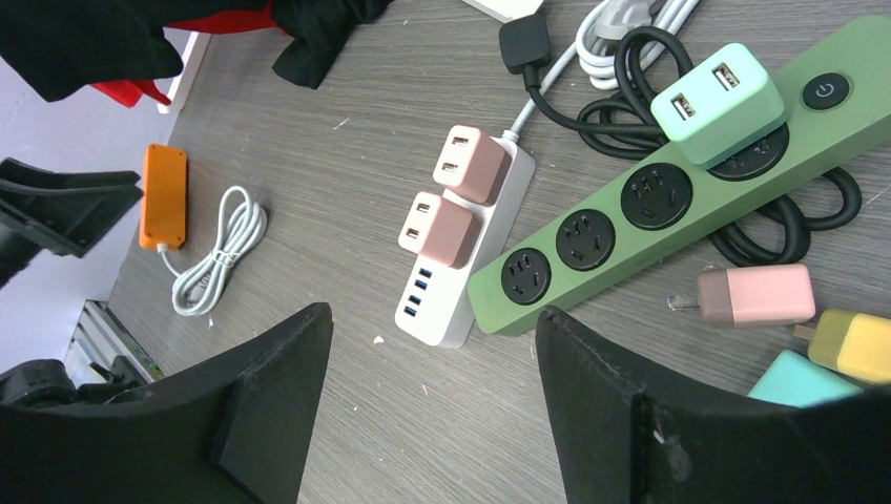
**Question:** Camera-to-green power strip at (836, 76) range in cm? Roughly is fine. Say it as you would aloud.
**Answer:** Nineteen centimetres.

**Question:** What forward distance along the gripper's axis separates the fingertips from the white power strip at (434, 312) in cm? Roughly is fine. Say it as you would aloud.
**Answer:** Ten centimetres.

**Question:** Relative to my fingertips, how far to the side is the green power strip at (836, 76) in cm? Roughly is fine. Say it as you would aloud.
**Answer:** Right seventeen centimetres.

